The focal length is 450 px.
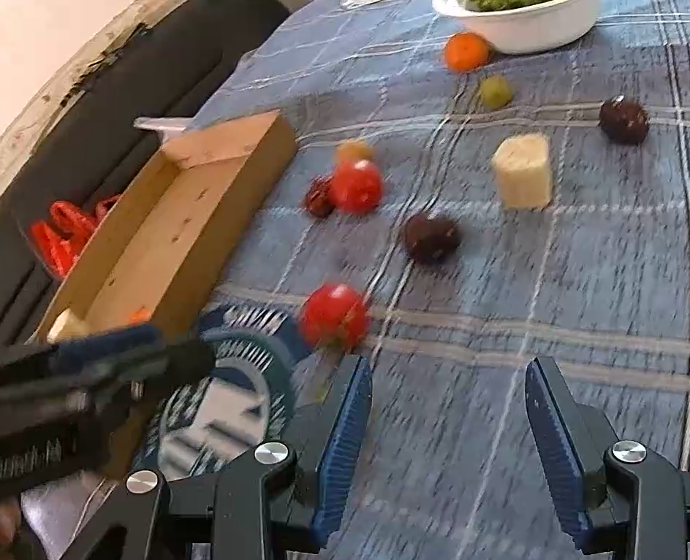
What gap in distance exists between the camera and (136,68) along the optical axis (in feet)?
3.755

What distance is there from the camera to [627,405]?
0.134 metres

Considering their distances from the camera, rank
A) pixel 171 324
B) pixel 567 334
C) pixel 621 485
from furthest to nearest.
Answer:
pixel 171 324
pixel 567 334
pixel 621 485

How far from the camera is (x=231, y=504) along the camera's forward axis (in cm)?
6.9

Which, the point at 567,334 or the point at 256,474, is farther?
the point at 567,334

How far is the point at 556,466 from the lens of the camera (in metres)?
0.078

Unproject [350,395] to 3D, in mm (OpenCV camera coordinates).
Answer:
(1, 27, 103)

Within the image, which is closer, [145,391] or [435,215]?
[145,391]

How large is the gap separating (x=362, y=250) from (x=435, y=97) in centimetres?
14.3

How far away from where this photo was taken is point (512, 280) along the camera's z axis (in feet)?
0.629

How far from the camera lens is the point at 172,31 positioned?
115.7 centimetres

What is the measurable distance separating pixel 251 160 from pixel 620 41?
293 millimetres

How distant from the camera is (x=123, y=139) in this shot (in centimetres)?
115.2

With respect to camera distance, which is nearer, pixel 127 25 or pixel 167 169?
pixel 167 169

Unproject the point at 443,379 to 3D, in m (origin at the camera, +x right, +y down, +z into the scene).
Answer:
(0.040, 0.042, 0.183)

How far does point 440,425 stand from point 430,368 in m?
0.027

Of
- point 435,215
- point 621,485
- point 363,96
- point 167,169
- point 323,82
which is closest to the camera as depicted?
point 621,485

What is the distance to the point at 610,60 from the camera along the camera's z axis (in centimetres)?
23.6

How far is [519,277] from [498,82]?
0.151 metres

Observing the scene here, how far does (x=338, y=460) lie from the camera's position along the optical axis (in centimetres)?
8.6

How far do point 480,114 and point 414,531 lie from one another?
0.249m

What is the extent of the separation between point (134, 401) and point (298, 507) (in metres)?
0.088

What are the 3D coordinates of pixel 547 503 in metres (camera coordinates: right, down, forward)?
(0.066, 0.079, 0.131)
